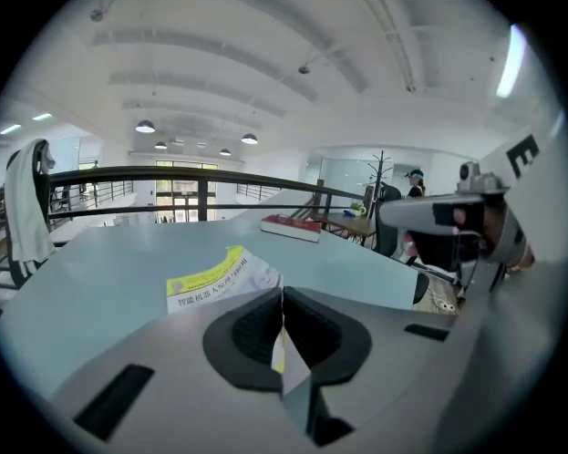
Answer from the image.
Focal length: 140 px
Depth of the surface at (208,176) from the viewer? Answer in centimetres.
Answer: about 72.3 centimetres
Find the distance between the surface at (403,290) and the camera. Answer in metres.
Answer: about 0.312 metres
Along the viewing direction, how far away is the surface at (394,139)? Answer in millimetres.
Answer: about 2178 millimetres
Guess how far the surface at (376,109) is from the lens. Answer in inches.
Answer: about 88.6 inches
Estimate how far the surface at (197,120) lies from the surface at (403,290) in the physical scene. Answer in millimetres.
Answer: about 6605 millimetres
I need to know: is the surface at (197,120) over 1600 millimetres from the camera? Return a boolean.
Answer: true
